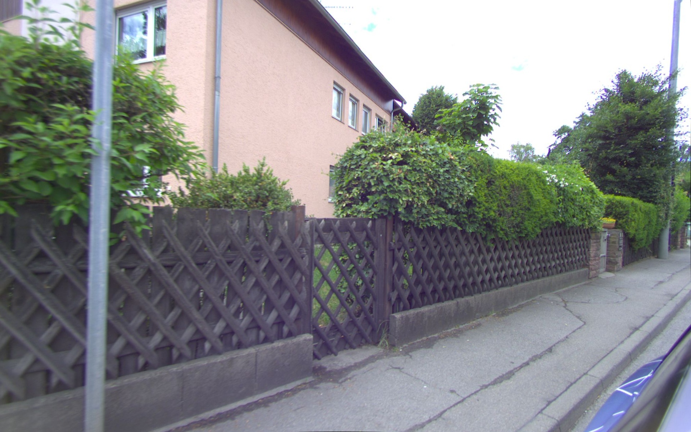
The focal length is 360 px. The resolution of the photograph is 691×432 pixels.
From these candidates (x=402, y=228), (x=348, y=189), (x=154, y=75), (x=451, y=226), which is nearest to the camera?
(x=154, y=75)

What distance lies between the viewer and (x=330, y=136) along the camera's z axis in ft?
37.0

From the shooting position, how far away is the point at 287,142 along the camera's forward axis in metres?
9.12

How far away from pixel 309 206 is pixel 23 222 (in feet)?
5.73

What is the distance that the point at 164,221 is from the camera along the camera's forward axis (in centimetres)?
219

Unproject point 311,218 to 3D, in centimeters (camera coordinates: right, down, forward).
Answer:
(-24, 5, 287)

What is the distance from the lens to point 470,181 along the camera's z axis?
4.28m

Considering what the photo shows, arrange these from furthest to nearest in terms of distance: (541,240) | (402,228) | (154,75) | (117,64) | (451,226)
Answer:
(541,240) > (451,226) > (402,228) > (154,75) > (117,64)

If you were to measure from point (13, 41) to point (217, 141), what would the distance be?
519 cm

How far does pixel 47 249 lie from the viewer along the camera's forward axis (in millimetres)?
1847

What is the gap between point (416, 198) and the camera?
3.75 m

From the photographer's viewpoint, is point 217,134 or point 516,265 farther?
point 217,134

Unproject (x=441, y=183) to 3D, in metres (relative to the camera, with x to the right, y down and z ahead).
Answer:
(1.08, -0.30, 3.84)

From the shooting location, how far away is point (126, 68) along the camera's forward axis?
2.18 meters

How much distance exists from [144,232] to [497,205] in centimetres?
390

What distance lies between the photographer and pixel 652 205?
988cm

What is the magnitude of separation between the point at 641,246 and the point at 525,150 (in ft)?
231

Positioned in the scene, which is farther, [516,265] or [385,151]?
[516,265]

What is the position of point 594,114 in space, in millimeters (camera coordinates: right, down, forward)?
(7919, -2919, 11148)

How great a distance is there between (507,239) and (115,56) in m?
4.86

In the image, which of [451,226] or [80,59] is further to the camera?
[451,226]

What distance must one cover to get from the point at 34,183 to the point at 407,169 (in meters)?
3.00

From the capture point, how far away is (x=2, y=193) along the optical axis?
1.77 m
